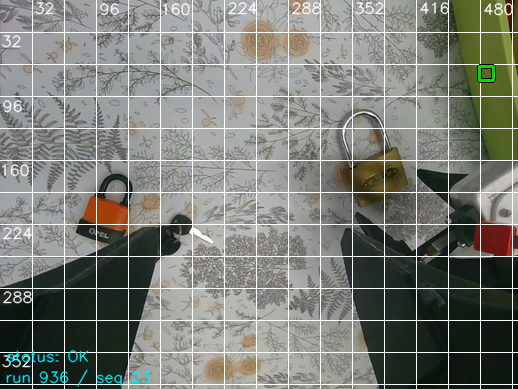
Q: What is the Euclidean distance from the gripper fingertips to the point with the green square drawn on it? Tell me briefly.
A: The point with the green square drawn on it lies roughly 35.1cm from the fingertips.
